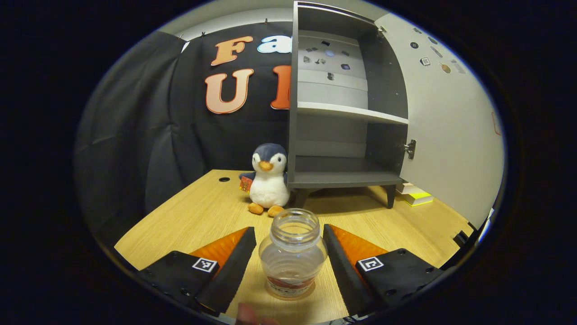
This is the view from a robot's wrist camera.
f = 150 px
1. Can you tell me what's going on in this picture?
A gripper with black and orange fingers is positioned around a clear jar on a wooden table, with a toy penguin and an open grey cabinet behind it.
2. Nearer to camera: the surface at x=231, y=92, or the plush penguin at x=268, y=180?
the plush penguin at x=268, y=180
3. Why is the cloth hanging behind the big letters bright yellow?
The cloth behind the letters is actually black, not yellow.
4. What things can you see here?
Clear jar, plush penguin, grey cabinet, wooden table, black cloth, large letters, gripper fingers
